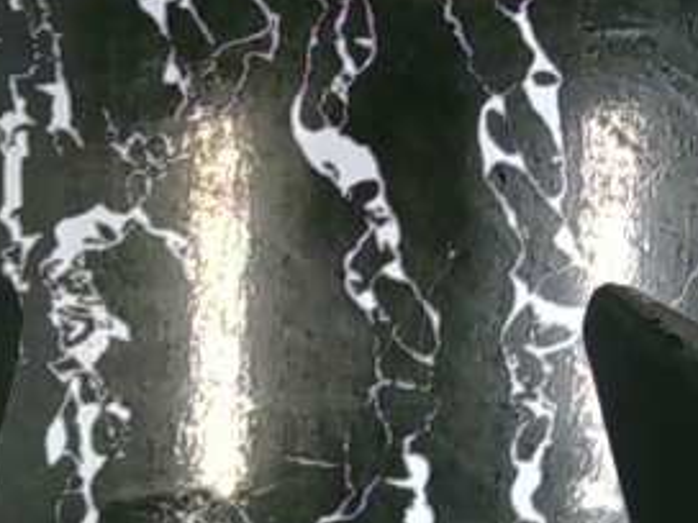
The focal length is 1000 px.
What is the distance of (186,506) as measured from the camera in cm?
31.9

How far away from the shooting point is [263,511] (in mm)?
318

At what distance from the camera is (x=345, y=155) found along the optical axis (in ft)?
0.971

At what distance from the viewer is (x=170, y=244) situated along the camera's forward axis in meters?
0.304

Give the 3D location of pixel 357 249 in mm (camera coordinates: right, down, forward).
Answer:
(2, -4, 301)

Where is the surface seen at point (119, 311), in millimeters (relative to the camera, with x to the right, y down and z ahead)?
(-71, 15, 309)

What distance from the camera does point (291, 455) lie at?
314 mm

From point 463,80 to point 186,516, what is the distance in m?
0.160

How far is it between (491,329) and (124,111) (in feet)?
0.420

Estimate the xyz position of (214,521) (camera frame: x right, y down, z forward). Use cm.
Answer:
(-4.3, 8.1, 31.9)

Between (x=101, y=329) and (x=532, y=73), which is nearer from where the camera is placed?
(x=532, y=73)

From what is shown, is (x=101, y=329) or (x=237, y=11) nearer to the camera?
(x=237, y=11)

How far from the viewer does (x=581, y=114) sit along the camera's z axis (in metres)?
0.289

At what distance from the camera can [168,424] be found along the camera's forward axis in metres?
0.315

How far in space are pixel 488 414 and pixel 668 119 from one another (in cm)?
10.2

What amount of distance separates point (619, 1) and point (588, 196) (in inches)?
2.22

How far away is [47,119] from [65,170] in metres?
0.017

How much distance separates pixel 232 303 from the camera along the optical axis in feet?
1.004

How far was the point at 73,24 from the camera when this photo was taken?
0.967ft

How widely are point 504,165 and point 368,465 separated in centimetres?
10.0
